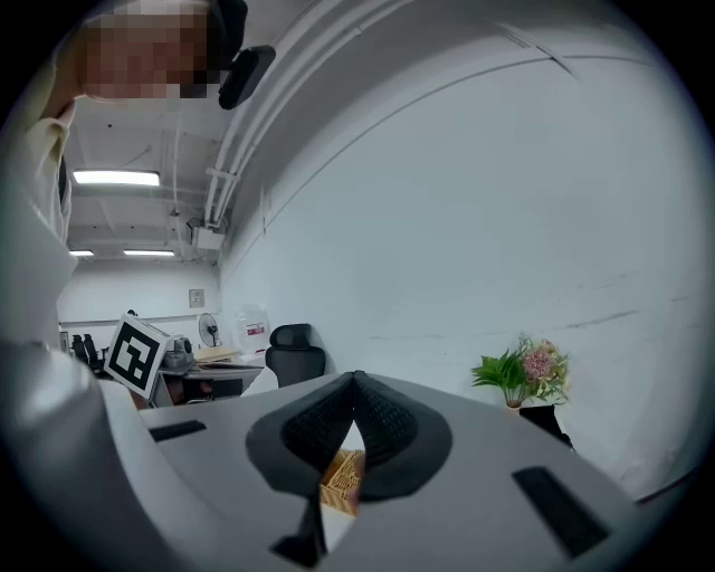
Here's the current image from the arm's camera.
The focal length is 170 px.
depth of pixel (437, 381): 540 mm.
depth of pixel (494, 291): 431 mm.
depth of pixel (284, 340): 1056 mm.
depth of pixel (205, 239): 2540 mm.
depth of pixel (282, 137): 1452 mm.
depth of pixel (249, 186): 2062 mm.
